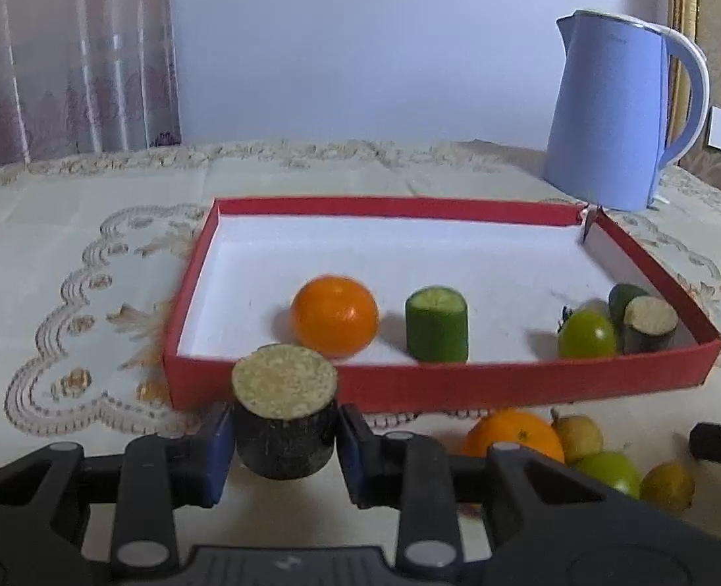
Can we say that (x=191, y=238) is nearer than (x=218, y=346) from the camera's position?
No

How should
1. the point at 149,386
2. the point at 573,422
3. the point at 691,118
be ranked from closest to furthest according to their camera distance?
the point at 573,422 < the point at 149,386 < the point at 691,118

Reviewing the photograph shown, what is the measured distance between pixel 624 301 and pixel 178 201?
15.24 inches

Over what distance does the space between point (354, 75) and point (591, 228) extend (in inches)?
35.24

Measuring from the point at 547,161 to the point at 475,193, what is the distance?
150mm

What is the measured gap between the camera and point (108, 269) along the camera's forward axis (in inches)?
12.65

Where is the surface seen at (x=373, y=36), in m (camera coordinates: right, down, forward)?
(0.048, -0.613, 1.067)

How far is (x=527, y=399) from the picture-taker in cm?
23.0

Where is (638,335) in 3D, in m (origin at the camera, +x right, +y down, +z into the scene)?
(0.165, 0.024, 0.255)

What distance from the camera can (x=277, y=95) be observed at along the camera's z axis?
118.2cm

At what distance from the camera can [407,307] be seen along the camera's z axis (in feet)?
0.82

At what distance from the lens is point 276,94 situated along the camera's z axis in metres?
1.18

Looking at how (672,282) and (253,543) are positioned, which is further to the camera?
(672,282)

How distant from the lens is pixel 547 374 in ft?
0.72

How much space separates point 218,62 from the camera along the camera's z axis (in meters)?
1.16

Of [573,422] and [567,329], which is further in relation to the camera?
[567,329]

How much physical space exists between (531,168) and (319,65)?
714 millimetres

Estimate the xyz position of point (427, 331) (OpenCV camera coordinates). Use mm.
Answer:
(34, 19, 247)

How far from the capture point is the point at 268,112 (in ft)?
3.96

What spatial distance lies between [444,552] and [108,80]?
1.29 metres

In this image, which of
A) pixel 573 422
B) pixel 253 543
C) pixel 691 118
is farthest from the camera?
pixel 691 118

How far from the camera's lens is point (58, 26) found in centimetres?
78.7

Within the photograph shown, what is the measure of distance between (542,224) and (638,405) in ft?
0.64
